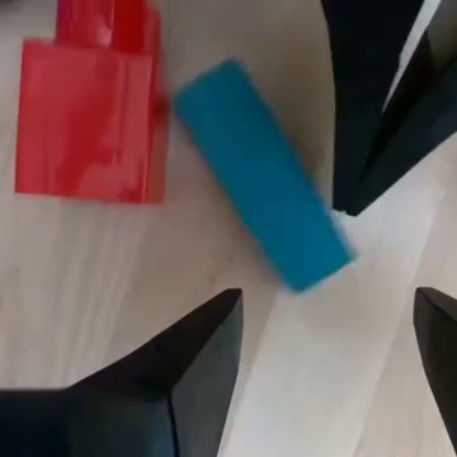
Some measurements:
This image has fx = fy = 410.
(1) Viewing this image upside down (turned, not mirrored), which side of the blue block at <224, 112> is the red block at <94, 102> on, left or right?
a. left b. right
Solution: b.
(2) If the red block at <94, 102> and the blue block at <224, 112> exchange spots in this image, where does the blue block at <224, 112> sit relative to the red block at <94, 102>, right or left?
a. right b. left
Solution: b.
